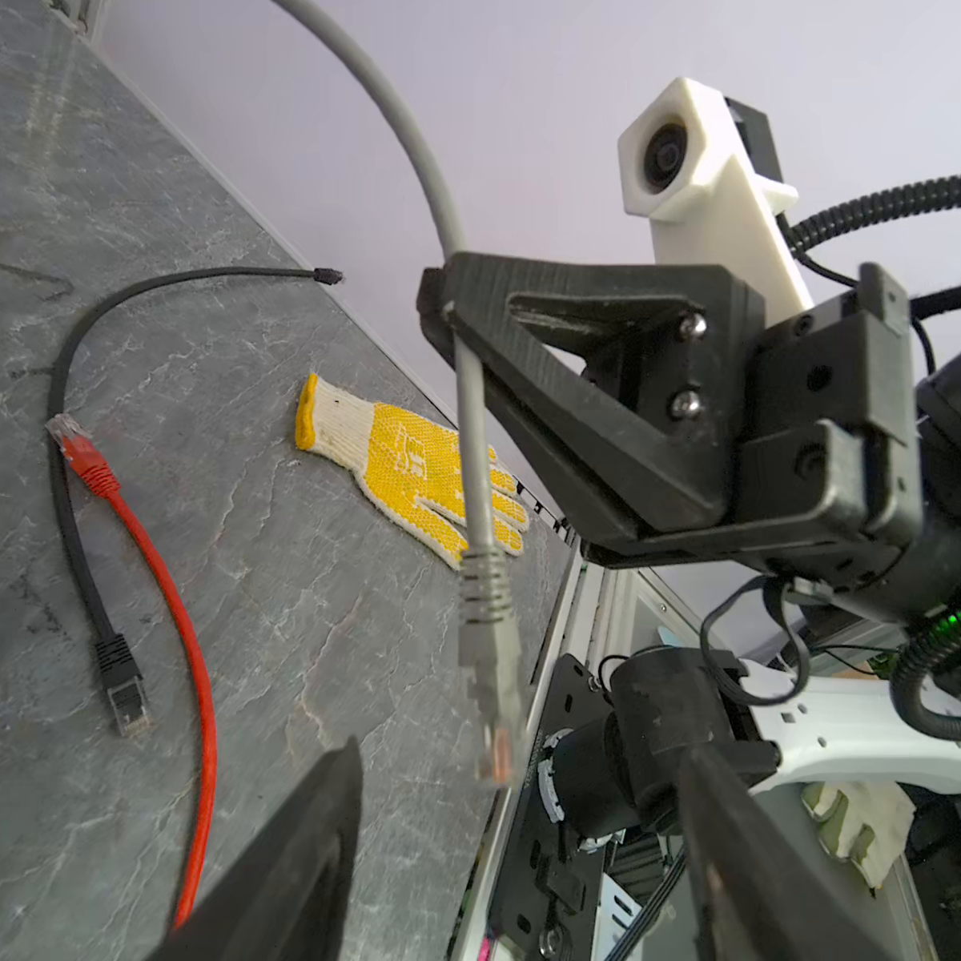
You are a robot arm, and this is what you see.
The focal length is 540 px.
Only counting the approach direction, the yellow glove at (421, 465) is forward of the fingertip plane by 36 cm.
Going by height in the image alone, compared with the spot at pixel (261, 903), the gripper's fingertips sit higher.
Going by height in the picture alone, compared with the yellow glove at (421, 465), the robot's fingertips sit lower.
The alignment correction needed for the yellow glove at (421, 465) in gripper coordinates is 7 cm left and 11 cm down.
